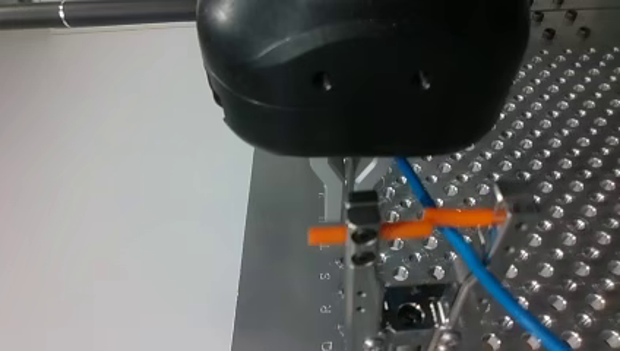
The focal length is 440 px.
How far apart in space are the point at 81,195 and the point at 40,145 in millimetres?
83

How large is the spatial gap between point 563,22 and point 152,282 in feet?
1.364

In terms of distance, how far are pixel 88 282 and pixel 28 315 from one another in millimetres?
37

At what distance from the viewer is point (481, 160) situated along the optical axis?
12.00 inches

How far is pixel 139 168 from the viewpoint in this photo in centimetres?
35.2

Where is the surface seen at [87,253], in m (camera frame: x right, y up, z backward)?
(-0.152, -0.043, -0.298)

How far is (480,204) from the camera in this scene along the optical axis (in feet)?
0.920

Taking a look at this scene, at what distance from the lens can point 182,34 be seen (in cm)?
50.5

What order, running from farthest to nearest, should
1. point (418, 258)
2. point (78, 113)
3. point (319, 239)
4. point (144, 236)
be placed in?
point (78, 113) > point (144, 236) > point (418, 258) > point (319, 239)

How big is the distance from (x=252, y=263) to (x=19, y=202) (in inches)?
7.91

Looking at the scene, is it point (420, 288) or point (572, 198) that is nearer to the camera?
point (420, 288)

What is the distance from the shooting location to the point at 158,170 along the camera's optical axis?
34.8 centimetres

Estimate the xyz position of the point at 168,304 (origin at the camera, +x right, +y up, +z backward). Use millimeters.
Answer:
(-88, -69, -268)

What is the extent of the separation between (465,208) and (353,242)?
0.723 feet

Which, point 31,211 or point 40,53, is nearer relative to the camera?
point 31,211

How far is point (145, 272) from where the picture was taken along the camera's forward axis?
28.4 cm

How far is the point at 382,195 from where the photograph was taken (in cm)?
28.9

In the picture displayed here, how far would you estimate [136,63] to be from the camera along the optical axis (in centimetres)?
46.3

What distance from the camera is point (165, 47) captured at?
486mm

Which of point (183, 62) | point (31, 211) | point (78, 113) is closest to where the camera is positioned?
point (31, 211)

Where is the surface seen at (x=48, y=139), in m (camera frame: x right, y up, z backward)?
(-0.229, 0.043, -0.383)

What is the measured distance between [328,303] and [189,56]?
33.5 centimetres

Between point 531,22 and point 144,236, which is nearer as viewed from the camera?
point 144,236
